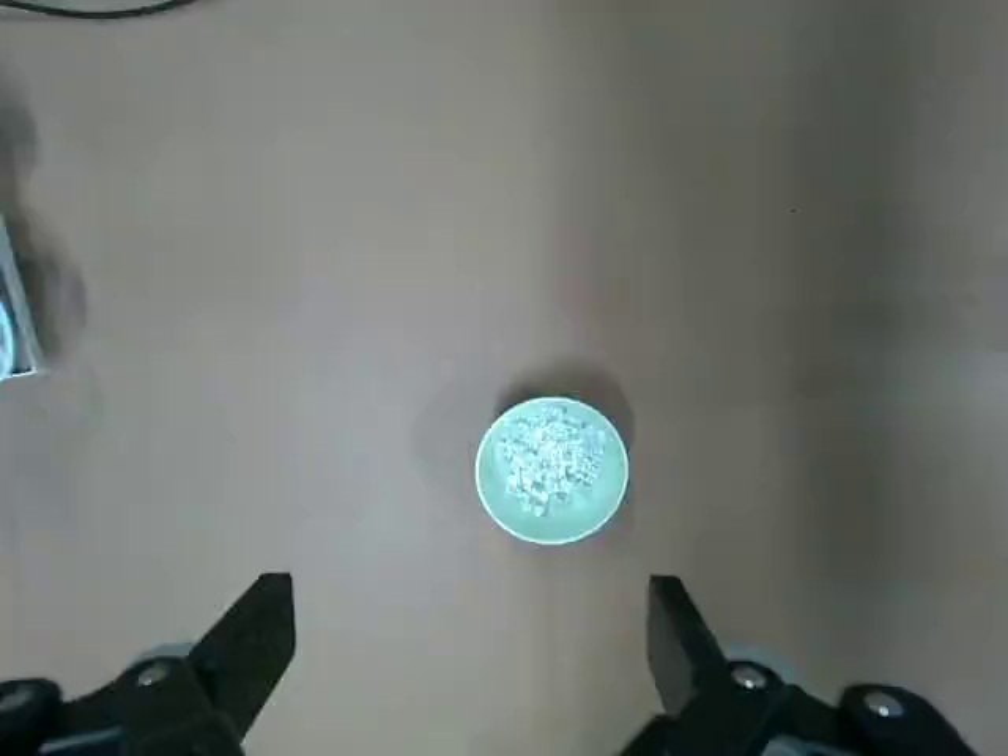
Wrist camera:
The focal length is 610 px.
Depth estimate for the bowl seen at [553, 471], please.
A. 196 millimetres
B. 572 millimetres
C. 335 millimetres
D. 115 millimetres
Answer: B
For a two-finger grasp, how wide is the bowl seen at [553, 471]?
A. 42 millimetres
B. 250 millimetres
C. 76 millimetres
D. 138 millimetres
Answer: D
